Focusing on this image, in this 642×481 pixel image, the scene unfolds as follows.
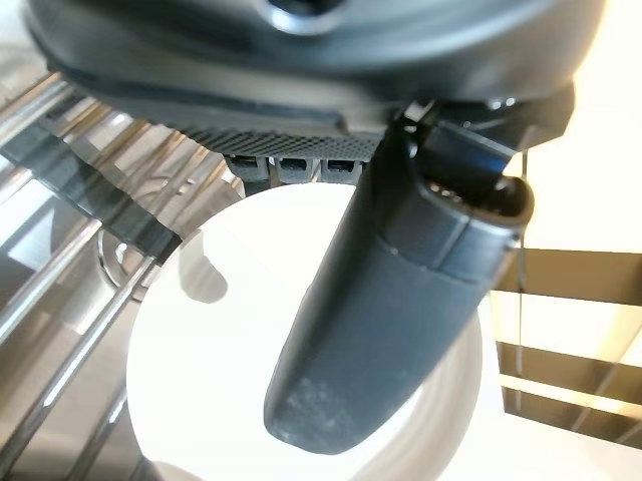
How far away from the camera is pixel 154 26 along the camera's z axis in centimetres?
4.1

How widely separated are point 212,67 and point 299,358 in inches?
2.49

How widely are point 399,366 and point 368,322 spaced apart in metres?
0.014

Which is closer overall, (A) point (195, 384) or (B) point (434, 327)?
(B) point (434, 327)

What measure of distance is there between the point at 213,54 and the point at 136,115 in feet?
0.093

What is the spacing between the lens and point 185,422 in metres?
0.169

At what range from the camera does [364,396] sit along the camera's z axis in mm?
76

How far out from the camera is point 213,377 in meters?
0.177

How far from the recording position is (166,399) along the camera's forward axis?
164 millimetres

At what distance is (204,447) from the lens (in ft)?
0.560

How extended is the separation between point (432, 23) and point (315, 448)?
4.14 inches

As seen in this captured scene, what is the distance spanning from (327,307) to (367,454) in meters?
0.147

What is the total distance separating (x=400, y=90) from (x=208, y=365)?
175 millimetres

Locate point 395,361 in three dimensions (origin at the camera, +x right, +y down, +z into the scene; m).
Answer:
(0.013, 0.024, 0.067)

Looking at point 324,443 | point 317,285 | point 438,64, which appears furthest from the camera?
point 324,443

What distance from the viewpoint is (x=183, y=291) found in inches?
6.24

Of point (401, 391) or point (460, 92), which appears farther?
point (401, 391)

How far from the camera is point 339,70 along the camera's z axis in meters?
0.048

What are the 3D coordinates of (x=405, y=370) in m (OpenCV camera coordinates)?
(0.016, 0.026, 0.069)

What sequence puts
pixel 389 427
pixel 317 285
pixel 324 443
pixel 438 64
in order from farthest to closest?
1. pixel 389 427
2. pixel 324 443
3. pixel 317 285
4. pixel 438 64

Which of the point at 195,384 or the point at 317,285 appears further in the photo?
the point at 195,384

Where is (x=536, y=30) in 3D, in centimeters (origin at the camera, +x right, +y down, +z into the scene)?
(2.8, -3.1, 4.3)

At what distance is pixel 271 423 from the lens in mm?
92
